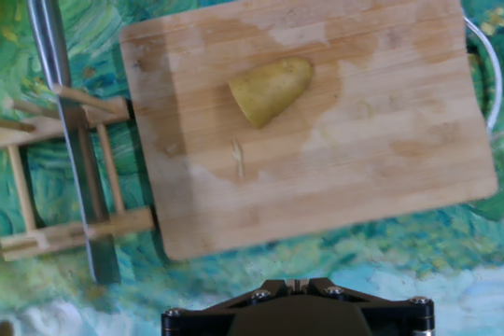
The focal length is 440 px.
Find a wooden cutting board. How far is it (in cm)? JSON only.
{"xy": [373, 152], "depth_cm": 41.9}
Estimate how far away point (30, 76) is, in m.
0.445
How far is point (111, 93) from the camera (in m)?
0.442
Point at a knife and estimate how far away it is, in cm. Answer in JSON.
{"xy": [49, 33], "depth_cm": 35.4}
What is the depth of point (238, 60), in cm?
42.5
